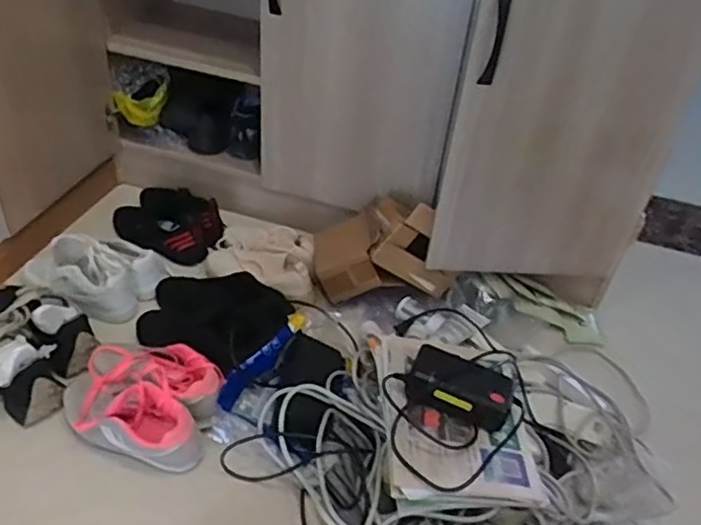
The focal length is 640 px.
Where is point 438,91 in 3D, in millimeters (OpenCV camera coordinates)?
(162, -314, 1166)

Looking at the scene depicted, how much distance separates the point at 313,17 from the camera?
3.807ft

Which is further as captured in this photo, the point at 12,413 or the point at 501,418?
the point at 12,413

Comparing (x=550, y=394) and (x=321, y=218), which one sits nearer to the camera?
(x=550, y=394)

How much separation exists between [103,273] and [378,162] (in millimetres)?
586

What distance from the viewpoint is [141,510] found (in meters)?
0.909

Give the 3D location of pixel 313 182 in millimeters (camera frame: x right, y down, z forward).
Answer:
(-79, -172, 1364)

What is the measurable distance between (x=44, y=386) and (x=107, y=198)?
1.905ft

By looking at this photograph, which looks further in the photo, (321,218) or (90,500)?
(321,218)

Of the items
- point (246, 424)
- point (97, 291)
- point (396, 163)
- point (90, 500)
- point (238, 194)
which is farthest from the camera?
point (238, 194)

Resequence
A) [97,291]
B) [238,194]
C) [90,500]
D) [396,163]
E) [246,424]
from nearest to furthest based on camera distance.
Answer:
[90,500]
[246,424]
[97,291]
[396,163]
[238,194]

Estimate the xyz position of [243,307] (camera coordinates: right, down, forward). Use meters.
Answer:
(-0.200, 0.084, 1.188)

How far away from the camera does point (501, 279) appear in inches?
51.12

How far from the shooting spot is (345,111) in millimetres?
1261

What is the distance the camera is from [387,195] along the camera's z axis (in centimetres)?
131.1

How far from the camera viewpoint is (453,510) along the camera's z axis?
2.851 feet

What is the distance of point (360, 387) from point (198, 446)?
273mm

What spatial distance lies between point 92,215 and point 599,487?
115.6 centimetres

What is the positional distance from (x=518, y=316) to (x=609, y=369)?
20.1 centimetres

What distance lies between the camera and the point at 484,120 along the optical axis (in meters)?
1.095

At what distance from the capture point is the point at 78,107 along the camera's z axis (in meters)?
1.317

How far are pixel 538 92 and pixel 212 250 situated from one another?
0.717 m

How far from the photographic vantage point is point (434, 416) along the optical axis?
93.2cm
